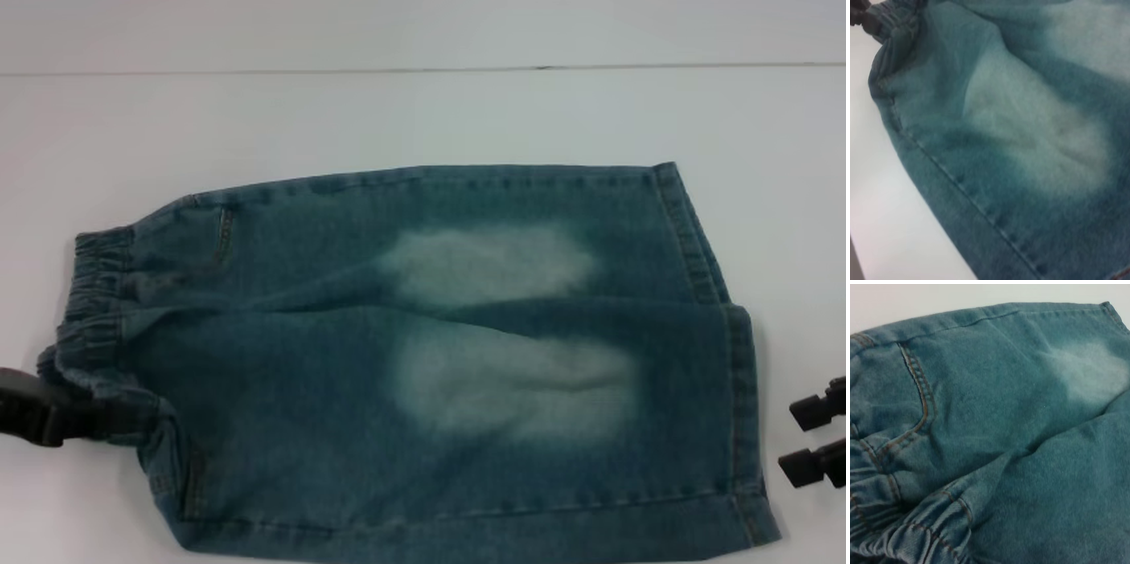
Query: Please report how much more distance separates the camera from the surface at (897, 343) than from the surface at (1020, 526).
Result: ~4.4 centimeters.
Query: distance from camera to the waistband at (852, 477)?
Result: ~19.9 centimeters.
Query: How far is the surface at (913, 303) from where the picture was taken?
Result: ~32.1 centimeters.
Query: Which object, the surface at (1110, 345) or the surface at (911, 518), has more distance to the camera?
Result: The surface at (1110, 345).
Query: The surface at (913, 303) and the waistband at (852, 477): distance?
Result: ~18.3 centimeters.
